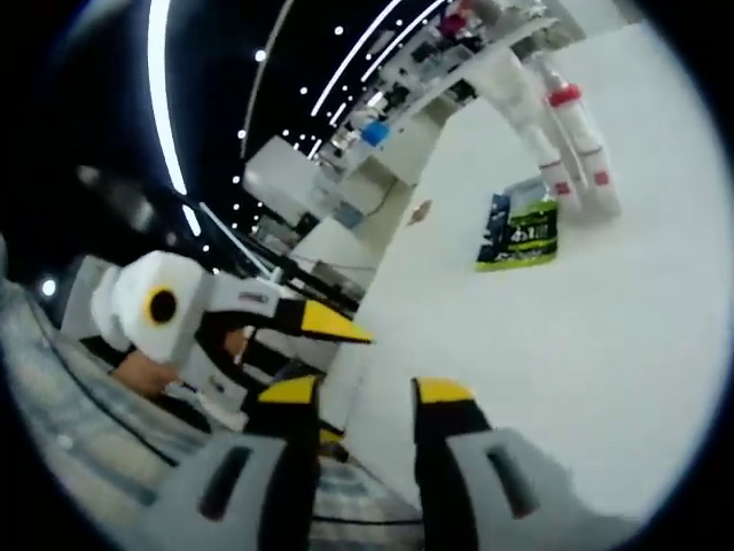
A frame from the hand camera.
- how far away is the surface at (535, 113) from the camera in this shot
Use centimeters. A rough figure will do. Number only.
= 14
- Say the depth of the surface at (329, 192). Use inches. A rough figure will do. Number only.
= 161
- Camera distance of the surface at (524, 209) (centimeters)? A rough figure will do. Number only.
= 26
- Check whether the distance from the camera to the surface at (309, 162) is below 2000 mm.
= No
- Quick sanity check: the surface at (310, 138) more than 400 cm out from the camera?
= Yes
